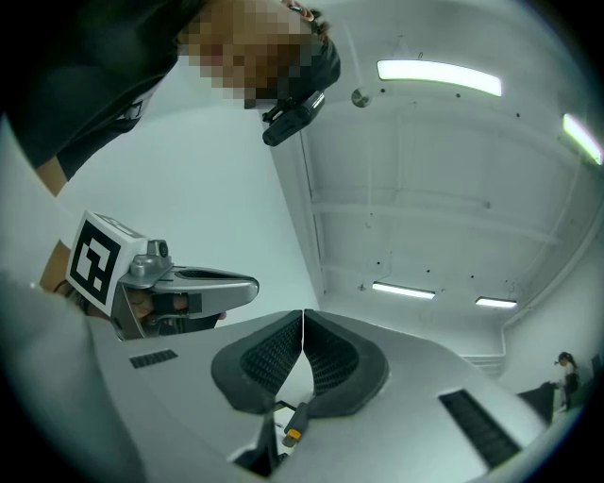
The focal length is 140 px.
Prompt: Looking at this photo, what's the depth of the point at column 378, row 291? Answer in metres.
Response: 3.11 m

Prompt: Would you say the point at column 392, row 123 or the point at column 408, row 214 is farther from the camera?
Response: the point at column 408, row 214

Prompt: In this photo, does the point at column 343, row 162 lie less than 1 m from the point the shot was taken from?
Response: no

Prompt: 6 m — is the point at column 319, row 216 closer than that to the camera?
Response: yes

